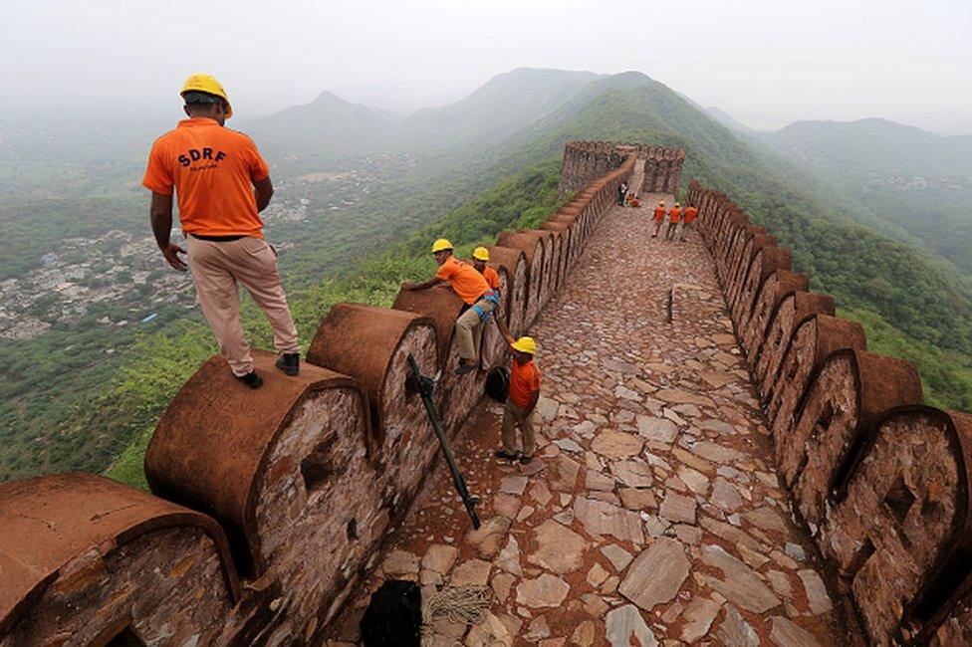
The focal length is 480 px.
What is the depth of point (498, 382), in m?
4.867
